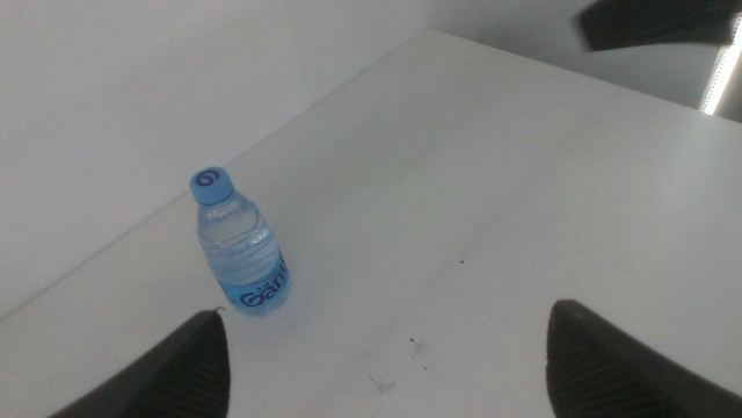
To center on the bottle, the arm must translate left.
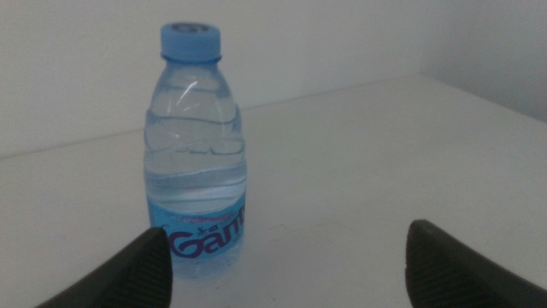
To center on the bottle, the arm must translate left.
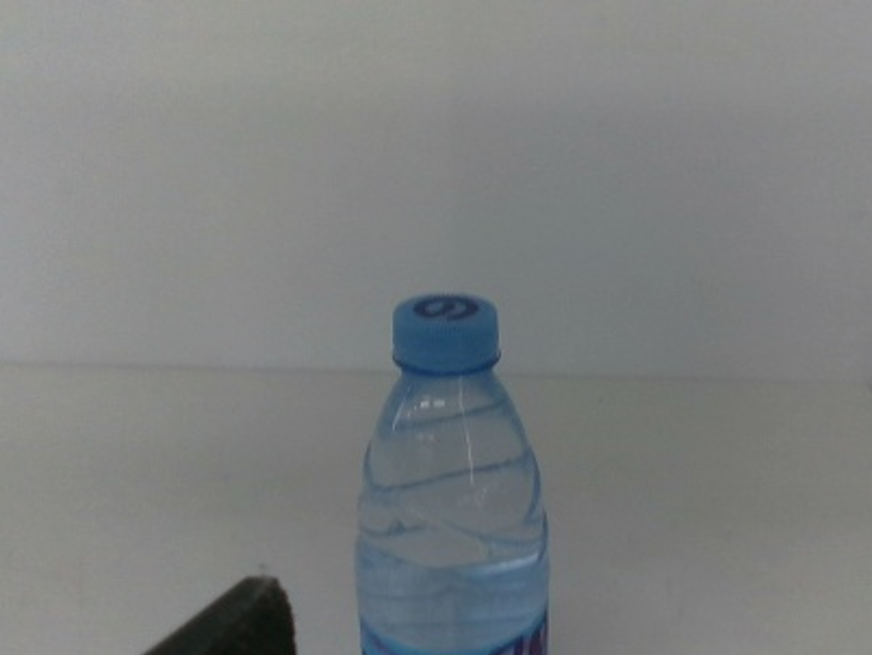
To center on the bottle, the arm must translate left.
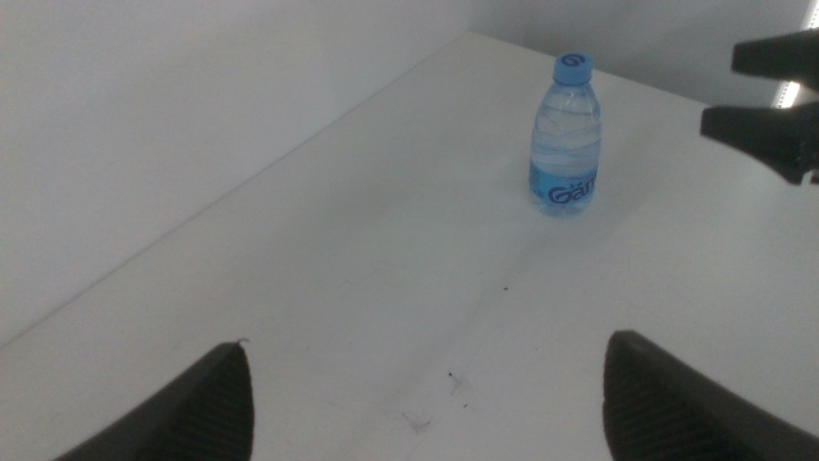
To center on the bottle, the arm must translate right.
